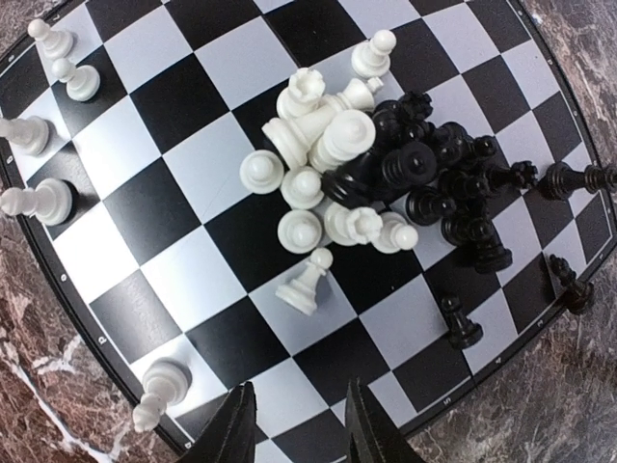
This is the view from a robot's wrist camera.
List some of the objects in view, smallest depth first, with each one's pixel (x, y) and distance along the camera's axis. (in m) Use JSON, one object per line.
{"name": "white chess piece", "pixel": [352, 132], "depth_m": 0.084}
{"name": "white chess piece", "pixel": [305, 90], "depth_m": 0.098}
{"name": "white chess piece", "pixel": [362, 226], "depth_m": 0.099}
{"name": "white chess piece", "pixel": [301, 187], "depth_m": 0.102}
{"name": "white chess piece", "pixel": [56, 44], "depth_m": 0.103}
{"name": "white chess piece", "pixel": [293, 139], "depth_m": 0.104}
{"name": "white chess piece", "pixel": [32, 134], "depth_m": 0.104}
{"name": "white chess piece", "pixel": [51, 202], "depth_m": 0.106}
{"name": "white chess piece", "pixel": [396, 234], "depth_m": 0.106}
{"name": "white chess piece", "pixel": [83, 82], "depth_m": 0.106}
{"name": "white chess piece", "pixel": [370, 59], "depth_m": 0.112}
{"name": "white chess piece", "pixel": [165, 384], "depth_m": 0.115}
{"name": "white chess piece", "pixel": [261, 172], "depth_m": 0.115}
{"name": "white chess piece", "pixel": [299, 231], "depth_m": 0.117}
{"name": "black chess piece", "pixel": [425, 205], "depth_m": 0.118}
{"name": "white chess piece", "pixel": [300, 292], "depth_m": 0.119}
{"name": "chessboard", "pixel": [163, 250], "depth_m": 0.120}
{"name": "black chess piece", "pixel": [464, 333], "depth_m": 0.121}
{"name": "black chess piece", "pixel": [578, 296], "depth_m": 0.126}

